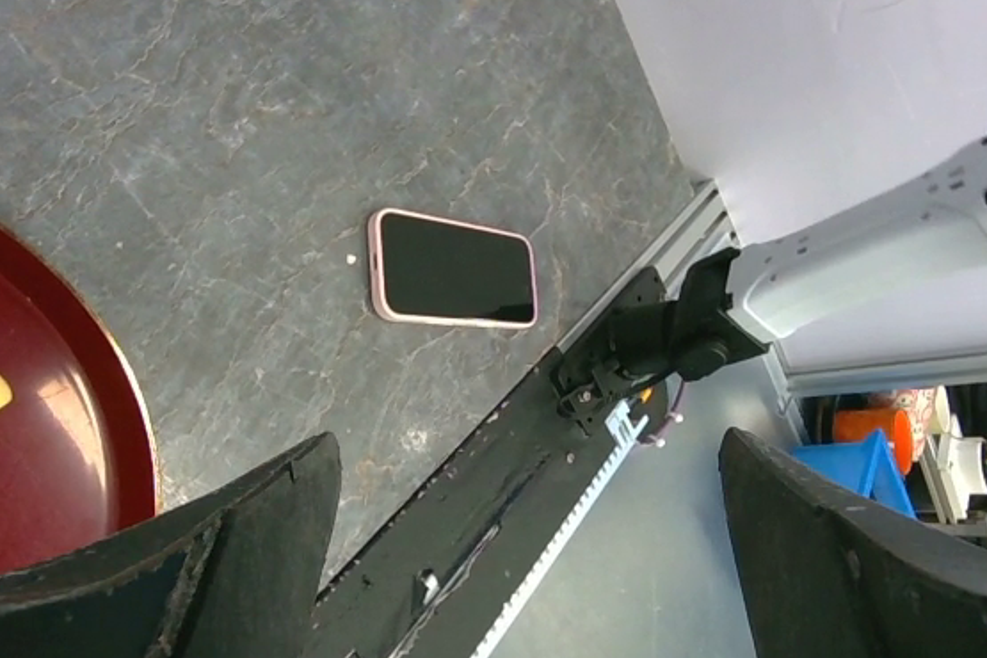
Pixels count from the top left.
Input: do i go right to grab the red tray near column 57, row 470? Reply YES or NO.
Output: NO
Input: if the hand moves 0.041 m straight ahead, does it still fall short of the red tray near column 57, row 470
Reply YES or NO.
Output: YES
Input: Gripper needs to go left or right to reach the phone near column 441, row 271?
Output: left
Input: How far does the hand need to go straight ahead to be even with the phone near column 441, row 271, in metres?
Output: 0.275 m
